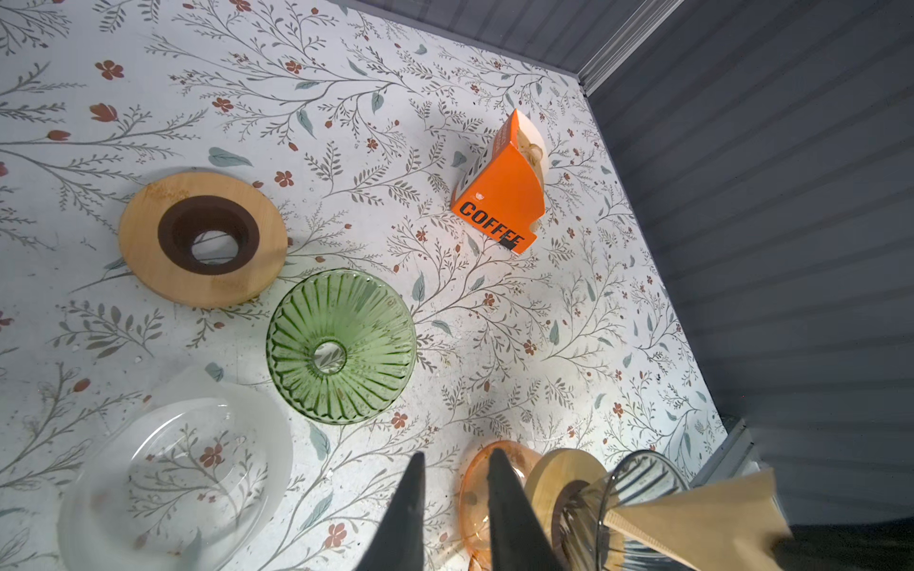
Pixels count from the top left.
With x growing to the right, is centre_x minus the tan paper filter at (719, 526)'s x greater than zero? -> no
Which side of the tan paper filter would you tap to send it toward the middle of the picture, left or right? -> right
